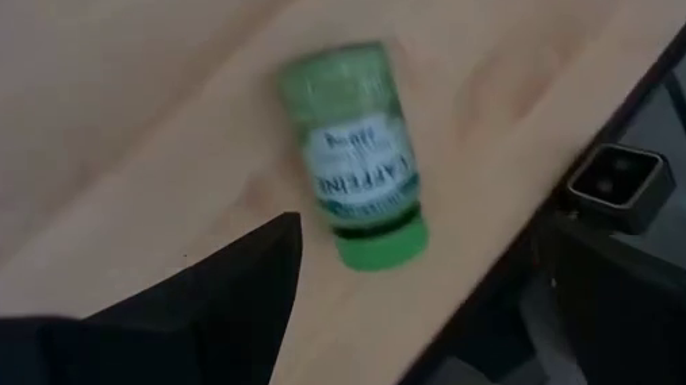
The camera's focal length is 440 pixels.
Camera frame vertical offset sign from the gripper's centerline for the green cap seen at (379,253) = down
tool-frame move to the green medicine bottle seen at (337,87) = left: 28 millimeters / up: 23 millimeters / forward: 72 millimeters
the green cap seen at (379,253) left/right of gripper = left
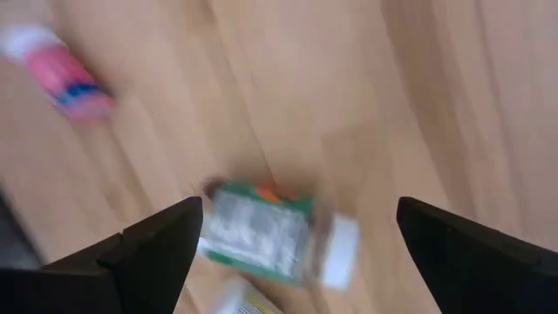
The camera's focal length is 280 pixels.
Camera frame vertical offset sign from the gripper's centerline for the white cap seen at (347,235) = down
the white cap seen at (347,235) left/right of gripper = right
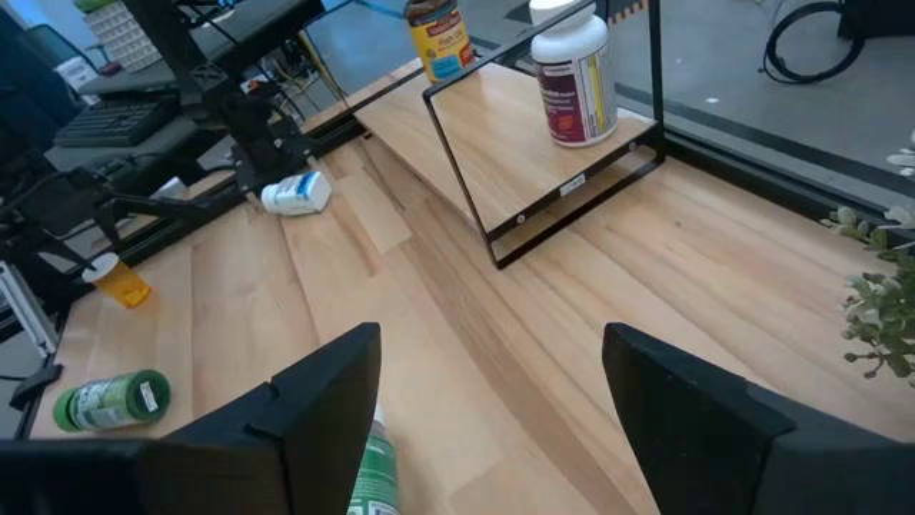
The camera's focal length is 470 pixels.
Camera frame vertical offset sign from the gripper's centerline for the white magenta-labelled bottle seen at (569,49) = up
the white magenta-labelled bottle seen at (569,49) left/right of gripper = right
